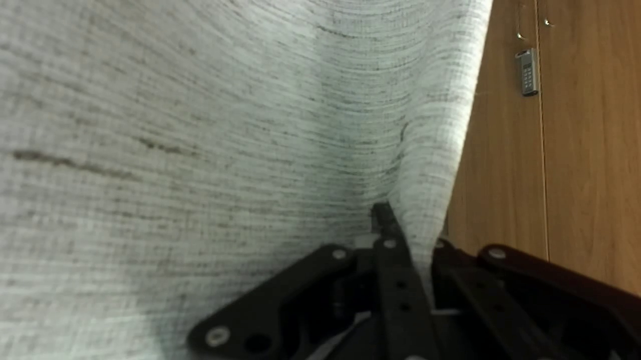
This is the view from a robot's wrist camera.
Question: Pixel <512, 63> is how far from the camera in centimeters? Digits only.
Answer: 110.5

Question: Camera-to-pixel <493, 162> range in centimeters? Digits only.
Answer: 115.2

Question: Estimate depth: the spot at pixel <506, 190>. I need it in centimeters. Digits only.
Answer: 110.9

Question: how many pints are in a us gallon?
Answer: there are 8 pints in a us gallon.

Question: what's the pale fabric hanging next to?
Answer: it's hanging next to a brown wooden surface on the right.

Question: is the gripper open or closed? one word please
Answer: closed

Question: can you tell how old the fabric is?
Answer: no, the photo doesn't show how old the fabric is.

